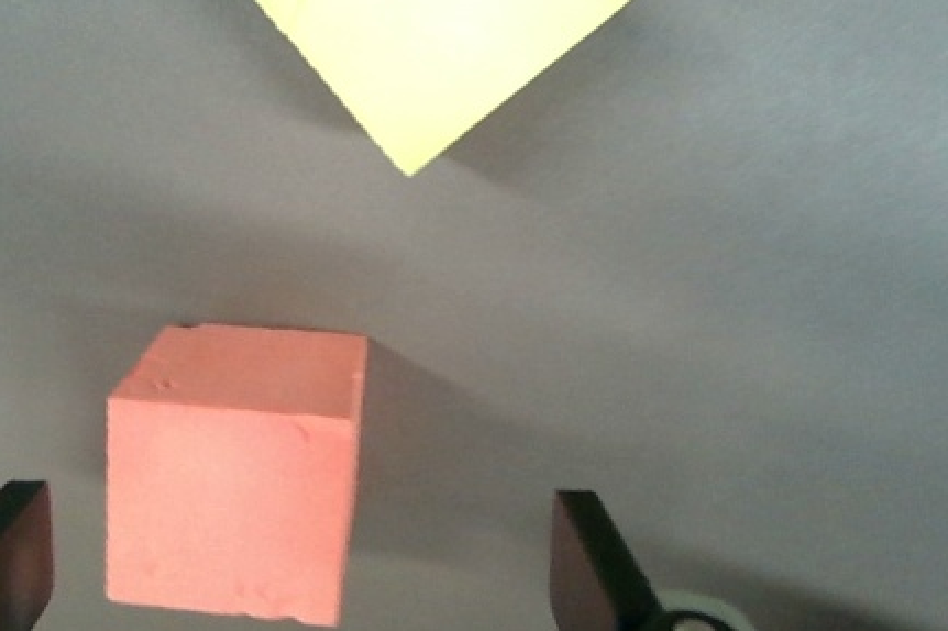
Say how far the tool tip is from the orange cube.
About 52 mm
